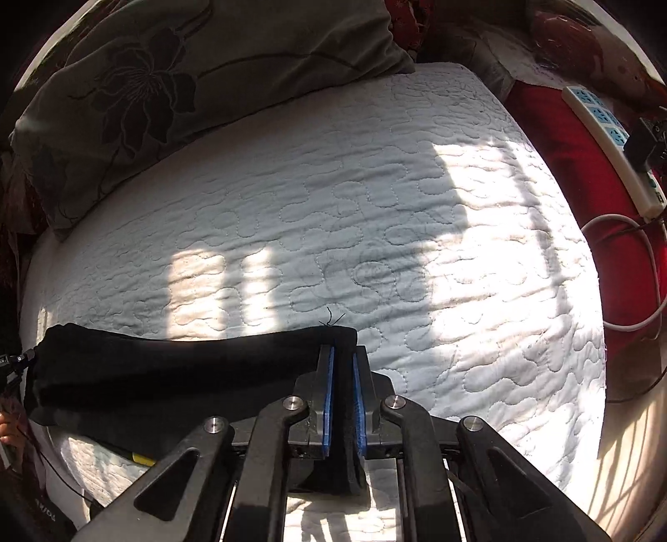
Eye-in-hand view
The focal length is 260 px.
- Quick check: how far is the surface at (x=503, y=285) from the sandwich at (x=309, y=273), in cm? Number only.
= sandwich not found
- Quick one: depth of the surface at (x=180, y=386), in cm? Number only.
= 14.5
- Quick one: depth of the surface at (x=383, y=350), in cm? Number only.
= 13.8
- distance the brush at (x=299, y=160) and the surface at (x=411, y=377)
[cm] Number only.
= no brush in this image
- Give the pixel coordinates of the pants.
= (x=167, y=367)
